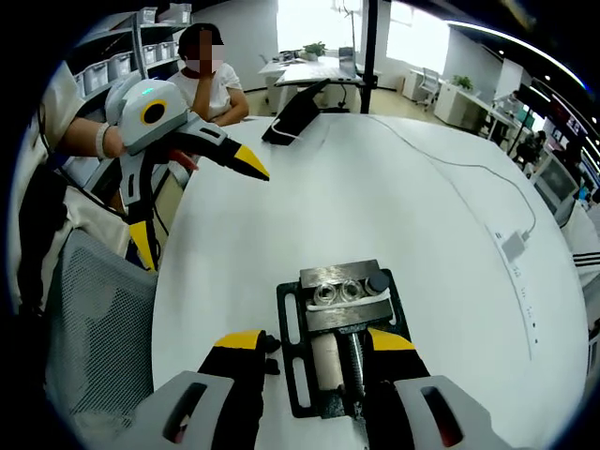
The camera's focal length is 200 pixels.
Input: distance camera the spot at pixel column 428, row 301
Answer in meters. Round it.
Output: 0.21 meters
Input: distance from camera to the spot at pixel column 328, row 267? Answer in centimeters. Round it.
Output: 19 centimeters
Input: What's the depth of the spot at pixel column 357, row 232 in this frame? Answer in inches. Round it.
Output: 11 inches
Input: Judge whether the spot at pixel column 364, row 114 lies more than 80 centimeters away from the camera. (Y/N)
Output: N
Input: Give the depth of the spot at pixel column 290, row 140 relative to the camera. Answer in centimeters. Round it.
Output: 41 centimeters
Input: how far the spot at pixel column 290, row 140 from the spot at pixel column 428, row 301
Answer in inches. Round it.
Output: 16 inches
